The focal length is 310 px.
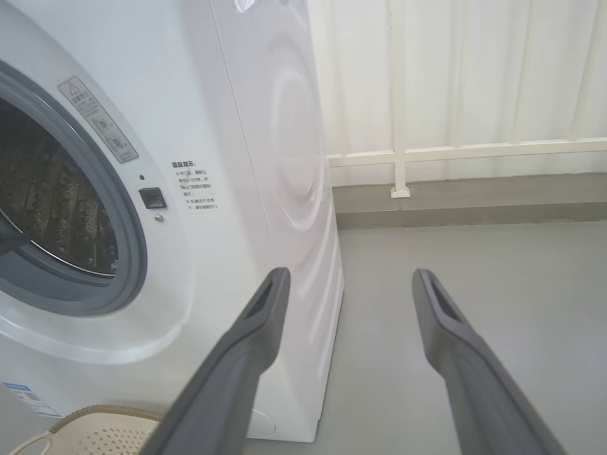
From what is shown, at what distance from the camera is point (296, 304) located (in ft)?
1.434

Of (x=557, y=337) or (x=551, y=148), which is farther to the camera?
(x=551, y=148)

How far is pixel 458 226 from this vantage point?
3.511ft

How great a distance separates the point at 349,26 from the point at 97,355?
1134 millimetres

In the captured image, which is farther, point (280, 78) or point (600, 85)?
point (600, 85)

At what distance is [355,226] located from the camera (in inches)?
46.90

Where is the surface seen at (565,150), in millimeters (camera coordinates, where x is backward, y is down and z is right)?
(-997, -279, 927)

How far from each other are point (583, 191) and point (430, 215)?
55.2 centimetres

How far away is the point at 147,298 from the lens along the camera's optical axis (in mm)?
418

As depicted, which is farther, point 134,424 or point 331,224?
point 331,224

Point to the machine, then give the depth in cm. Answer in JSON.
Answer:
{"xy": [296, 253], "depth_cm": 45.9}

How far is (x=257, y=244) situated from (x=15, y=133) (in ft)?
1.537

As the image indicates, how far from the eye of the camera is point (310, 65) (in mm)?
576

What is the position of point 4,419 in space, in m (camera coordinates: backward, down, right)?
(-0.679, 0.418, -0.652)

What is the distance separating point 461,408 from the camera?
0.064 m

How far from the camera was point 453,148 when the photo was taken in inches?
43.67

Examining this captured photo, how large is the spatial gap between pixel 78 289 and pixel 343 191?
1034 mm

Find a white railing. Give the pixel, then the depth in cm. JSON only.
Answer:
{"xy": [507, 148], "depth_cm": 105.3}

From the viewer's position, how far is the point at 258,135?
35.1 cm
